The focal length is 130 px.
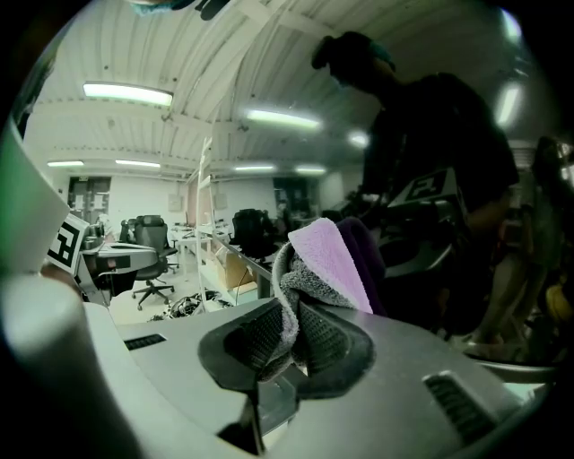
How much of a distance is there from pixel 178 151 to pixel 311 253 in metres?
4.707

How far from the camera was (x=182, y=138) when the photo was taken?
2318 millimetres

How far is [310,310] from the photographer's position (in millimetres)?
83

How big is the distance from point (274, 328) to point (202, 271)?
156.7 centimetres

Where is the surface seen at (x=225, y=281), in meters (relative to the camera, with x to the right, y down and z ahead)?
(-0.462, 0.372, 0.870)

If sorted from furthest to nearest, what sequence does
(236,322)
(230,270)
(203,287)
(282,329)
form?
(203,287) → (230,270) → (282,329) → (236,322)

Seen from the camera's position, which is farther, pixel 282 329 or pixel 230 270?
pixel 230 270

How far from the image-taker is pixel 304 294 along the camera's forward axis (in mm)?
96

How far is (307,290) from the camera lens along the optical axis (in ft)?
0.311

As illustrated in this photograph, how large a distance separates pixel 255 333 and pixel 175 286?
285.1 centimetres

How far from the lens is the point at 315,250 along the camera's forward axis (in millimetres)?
95

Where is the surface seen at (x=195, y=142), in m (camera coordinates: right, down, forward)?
(-2.355, -2.115, 2.588)

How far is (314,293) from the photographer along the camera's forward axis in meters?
0.093

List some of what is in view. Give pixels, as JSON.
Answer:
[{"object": "screen", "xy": [430, 180]}]

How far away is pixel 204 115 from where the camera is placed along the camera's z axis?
1794 millimetres

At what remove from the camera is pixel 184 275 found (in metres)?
2.295

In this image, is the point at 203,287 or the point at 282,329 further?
the point at 203,287

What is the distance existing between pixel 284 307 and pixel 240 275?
954 millimetres
